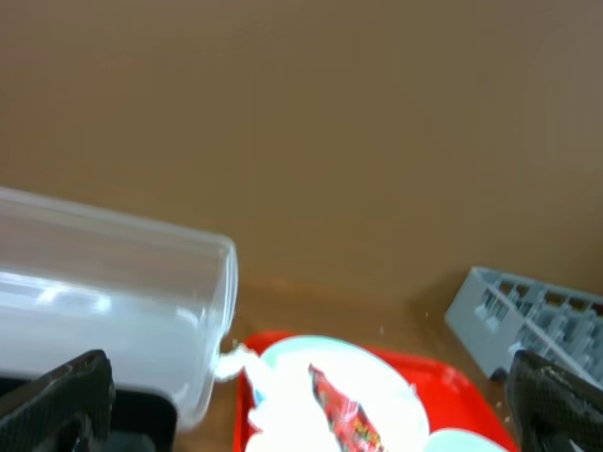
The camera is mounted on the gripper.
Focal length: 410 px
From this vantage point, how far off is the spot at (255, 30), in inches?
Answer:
~21 in
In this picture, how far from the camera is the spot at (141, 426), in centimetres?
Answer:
~33 cm
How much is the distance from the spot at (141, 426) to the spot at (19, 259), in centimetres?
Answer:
~26 cm
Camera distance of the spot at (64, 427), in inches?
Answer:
~3 in
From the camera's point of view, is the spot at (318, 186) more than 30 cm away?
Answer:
Yes
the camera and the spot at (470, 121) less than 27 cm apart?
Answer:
No
